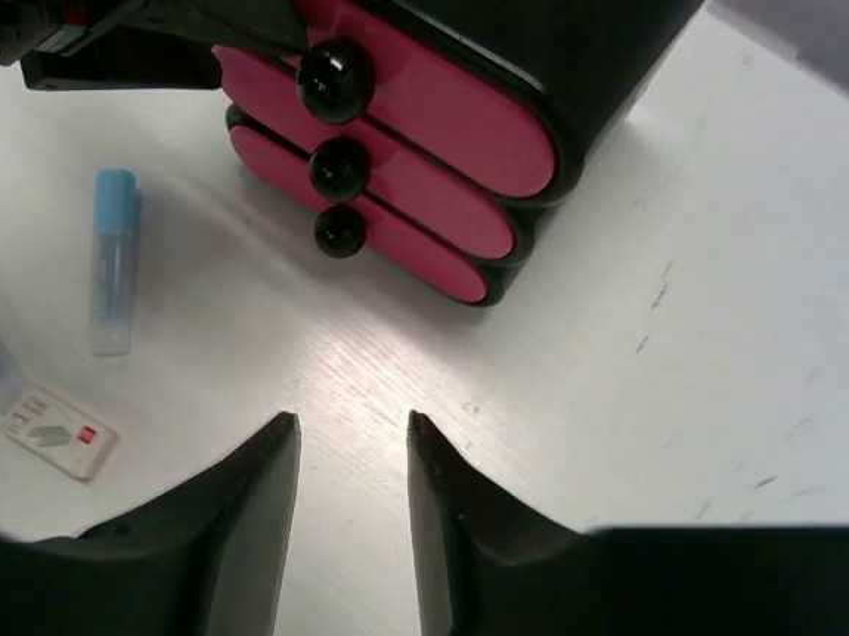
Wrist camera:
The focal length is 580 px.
Q: gripper aperture needed for the white eraser near (x=56, y=431)? Report lengths in meters.
A: 0.031 metres
Q: Figure out the length of the white eraser near (x=56, y=431). Report lengths in meters.
A: 0.060 metres
